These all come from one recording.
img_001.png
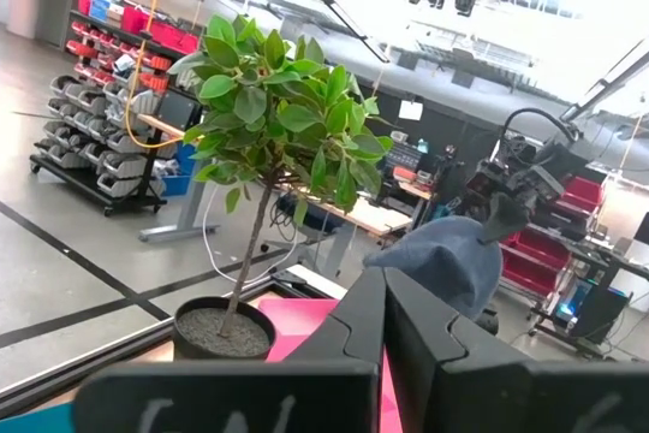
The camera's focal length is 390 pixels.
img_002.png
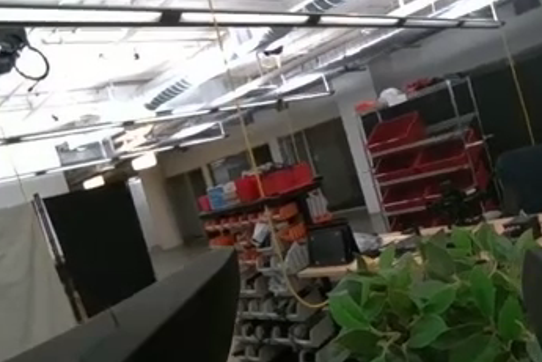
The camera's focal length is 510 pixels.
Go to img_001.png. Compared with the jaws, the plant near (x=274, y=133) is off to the left.
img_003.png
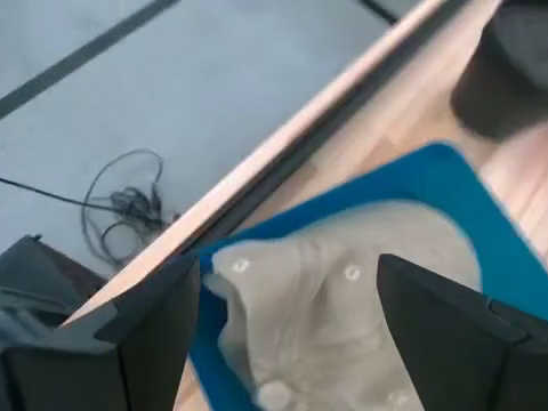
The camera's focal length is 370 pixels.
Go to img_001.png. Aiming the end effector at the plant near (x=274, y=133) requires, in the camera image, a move up.
